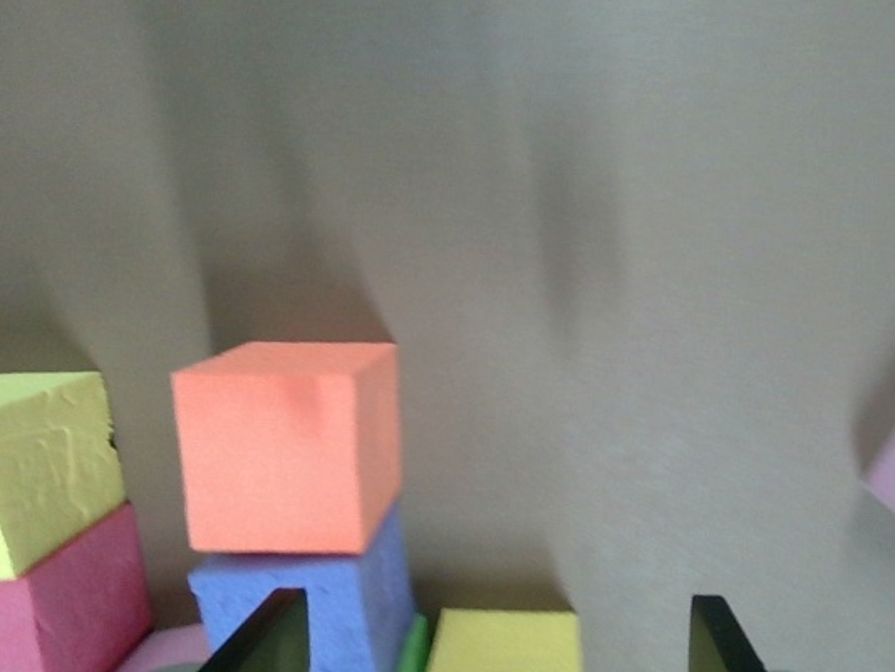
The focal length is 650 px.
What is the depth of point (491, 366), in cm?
26.0
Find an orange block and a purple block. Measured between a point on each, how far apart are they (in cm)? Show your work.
Orange block: at (289, 424), depth ≈ 20.7 cm
Purple block: at (362, 610), depth ≈ 22.0 cm
Gap across the image ≈ 6.7 cm
Depth gap = 22.0 - 20.7 = 1.3 cm
Total distance = sqrt(gap across the image^2 + depth gap^2) = sqrt(6.7^2 + 1.3^2) = 6.8 cm
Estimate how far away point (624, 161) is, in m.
0.24
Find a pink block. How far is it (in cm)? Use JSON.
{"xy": [76, 614], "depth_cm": 24.5}
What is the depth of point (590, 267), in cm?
25.0
